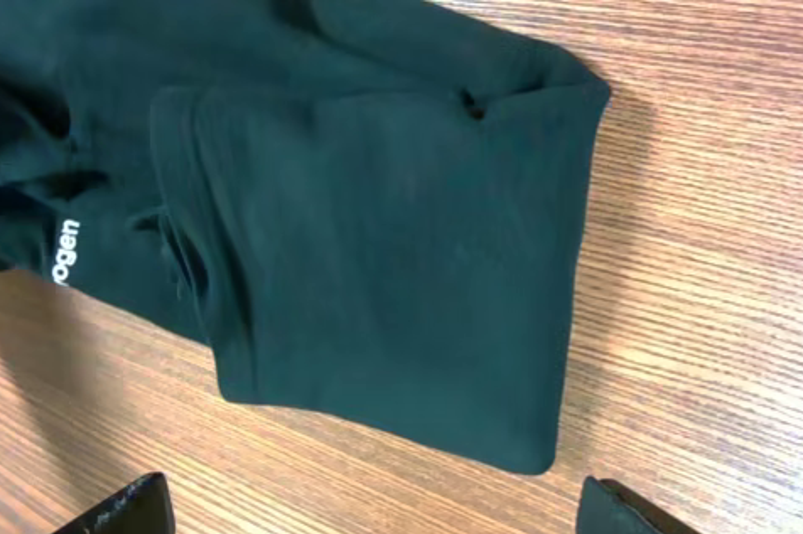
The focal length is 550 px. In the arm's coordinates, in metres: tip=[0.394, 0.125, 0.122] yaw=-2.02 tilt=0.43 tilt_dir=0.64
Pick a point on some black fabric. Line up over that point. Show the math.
Black fabric: at (285, 169)
Going straight down, the gripper lands at: (512, 324)
Error right in the picture ~ -0.095 m
Error up in the picture ~ 0.056 m
Picture right, in the arm's axes = (cos(yaw), sin(yaw)) = (cos(-2.02), sin(-2.02)) = (-0.434, -0.901)
Picture up, in the arm's axes = (-sin(yaw), cos(yaw)) = (0.901, -0.434)
Move = error right * picture right + error up * picture up = -0.095 * (-0.434, -0.901) + 0.056 * (0.901, -0.434) = (0.092, 0.061) m
Goal = tip + move = (0.394, 0.125) + (0.092, 0.061) = (0.486, 0.186) m
Length of the move = sqrt(0.092**2 + 0.061**2) = 0.110 m
Lined up before moving (within 0.02 m)? 0.110 >= 0.02, so no
